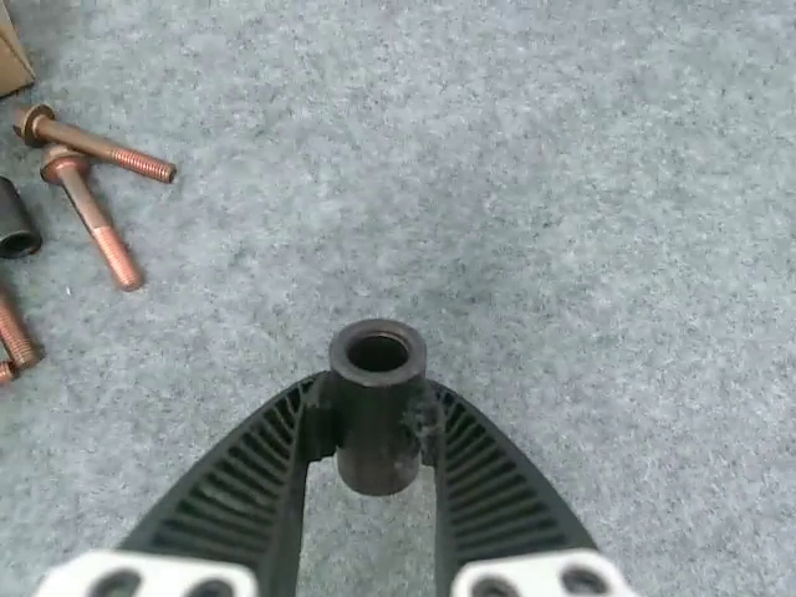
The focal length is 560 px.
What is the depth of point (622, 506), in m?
0.231
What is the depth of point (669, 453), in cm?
24.1
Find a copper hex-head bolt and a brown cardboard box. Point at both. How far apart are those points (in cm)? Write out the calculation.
Copper hex-head bolt: pixel (37, 127), depth ≈ 26.2 cm
Brown cardboard box: pixel (15, 67), depth ≈ 26.7 cm
Offset across the image ≈ 3.5 cm
Depth offset = 26.7 - 26.2 = 0.5 cm
Straight-line distance = √(offset across the image² + depth offset²) = √(3.5² + 0.5²) = 3.5 cm
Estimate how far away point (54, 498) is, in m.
0.216
